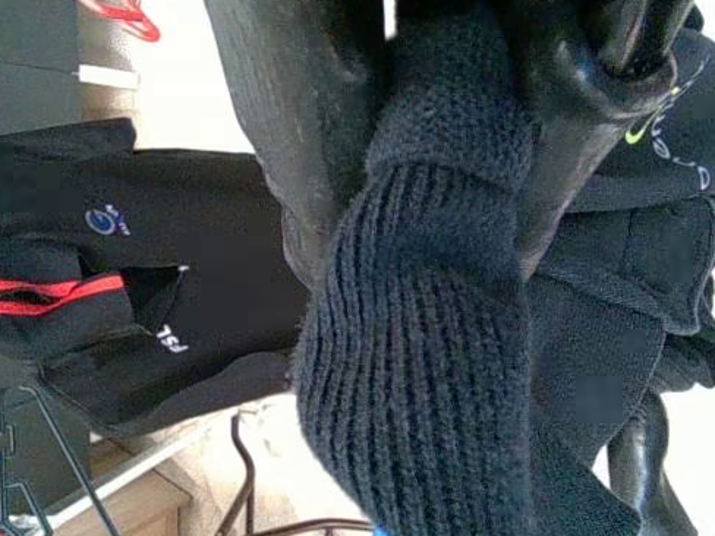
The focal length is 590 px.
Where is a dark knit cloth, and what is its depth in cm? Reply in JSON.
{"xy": [419, 416], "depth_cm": 5.6}
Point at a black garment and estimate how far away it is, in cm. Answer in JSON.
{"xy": [57, 204], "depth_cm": 67.1}
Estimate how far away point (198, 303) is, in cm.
75.5
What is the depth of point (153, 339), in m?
0.693
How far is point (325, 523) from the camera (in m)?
1.171
